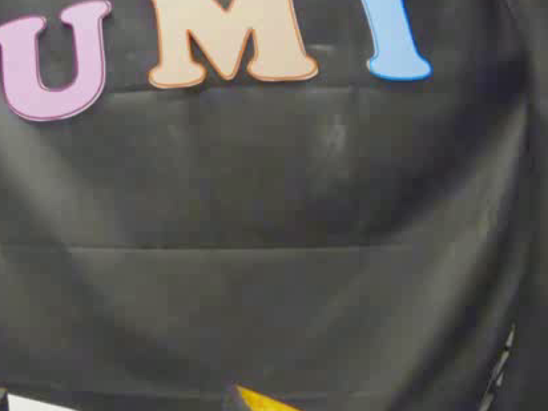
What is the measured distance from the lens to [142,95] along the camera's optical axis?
83.0 cm

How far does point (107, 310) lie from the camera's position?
81.7cm

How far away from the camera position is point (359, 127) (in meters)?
0.848

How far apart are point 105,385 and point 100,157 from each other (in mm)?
561

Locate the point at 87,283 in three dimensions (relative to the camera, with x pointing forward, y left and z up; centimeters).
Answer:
(81.7, 37.6, -18.6)

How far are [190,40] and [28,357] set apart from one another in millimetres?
864

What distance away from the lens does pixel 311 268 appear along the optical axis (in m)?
0.852

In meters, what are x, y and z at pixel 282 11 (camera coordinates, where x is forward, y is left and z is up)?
(0.820, -0.048, 0.450)

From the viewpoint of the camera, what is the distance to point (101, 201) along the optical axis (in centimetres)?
83.2

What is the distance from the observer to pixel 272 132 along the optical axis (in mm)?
840

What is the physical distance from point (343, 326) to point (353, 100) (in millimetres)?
506

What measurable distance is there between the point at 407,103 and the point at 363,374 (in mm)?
625

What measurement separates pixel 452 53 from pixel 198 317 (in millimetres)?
844

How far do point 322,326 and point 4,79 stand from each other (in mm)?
931

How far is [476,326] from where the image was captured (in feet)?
2.787

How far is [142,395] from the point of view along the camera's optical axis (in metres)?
0.810

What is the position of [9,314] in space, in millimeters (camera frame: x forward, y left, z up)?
(801, 568, -281)

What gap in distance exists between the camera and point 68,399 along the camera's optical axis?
2.606 ft
